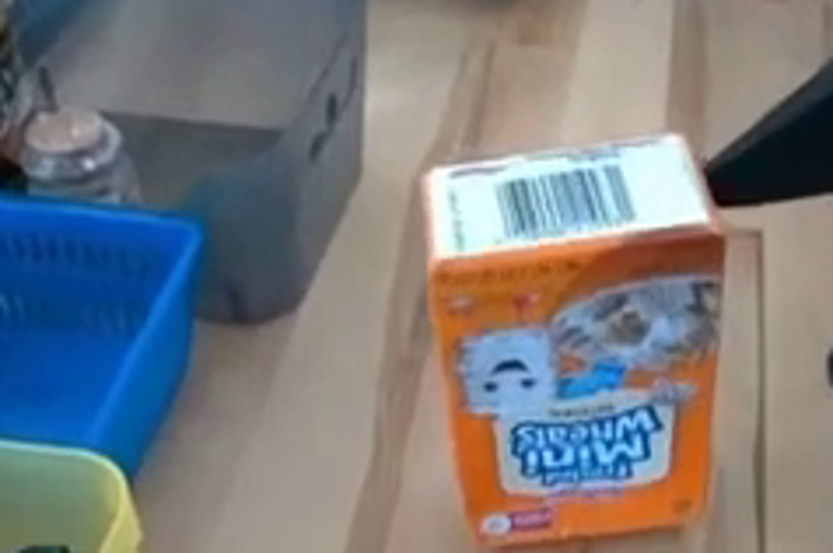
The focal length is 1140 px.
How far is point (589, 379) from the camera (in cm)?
30.1
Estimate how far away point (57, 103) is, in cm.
54.3
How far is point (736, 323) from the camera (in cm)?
42.4
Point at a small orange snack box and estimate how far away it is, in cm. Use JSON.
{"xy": [568, 232], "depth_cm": 27.2}
